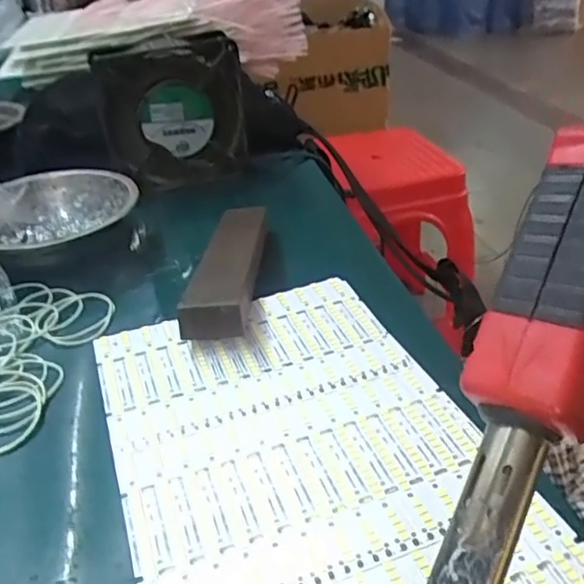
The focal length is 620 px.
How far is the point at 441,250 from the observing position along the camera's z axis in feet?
5.58

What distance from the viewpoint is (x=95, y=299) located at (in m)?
0.41

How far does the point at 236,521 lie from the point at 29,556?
0.10 metres

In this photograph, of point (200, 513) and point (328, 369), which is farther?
point (328, 369)

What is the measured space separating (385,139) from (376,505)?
1.16m

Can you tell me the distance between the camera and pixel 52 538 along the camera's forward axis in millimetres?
266

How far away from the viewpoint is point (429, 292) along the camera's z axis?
2.028 ft

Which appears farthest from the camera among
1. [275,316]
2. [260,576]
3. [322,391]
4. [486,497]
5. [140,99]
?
[140,99]

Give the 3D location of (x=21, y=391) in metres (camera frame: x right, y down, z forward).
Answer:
(-0.148, 0.054, 0.340)

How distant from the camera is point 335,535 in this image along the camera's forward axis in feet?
0.74

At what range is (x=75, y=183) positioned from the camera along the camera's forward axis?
1.644ft

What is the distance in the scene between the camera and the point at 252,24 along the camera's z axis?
814mm

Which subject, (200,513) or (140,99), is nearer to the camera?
(200,513)

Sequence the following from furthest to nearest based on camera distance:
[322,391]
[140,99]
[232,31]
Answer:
[232,31], [140,99], [322,391]

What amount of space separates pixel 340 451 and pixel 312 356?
0.06m

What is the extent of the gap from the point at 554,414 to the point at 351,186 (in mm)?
558

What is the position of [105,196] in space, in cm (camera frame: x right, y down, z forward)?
(-14.9, -7.6, 49.4)

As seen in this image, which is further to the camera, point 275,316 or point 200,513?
point 275,316

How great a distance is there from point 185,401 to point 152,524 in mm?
65

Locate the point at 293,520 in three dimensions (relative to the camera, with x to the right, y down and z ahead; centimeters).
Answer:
(0.1, 8.5, 23.1)

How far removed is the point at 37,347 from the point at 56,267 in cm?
7.6

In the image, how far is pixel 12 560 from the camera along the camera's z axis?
0.846ft

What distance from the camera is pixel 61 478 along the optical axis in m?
0.29
